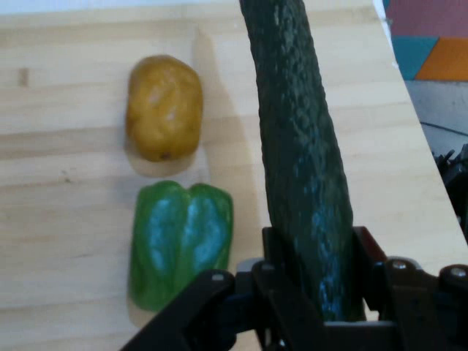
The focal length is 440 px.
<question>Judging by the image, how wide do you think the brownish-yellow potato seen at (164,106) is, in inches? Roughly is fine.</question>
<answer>Best guess: 2 in.</answer>
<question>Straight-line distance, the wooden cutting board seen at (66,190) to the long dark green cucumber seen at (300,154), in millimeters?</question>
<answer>Roughly 239 mm in a straight line.</answer>
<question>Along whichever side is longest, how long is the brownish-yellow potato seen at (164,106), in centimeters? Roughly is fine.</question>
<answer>8 cm or so.</answer>
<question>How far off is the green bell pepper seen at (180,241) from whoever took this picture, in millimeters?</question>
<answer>I'd estimate 259 mm.</answer>
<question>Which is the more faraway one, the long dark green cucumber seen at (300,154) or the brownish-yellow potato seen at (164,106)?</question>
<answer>The brownish-yellow potato is more distant.</answer>
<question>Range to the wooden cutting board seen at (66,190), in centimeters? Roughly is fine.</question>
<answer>35 cm or so.</answer>
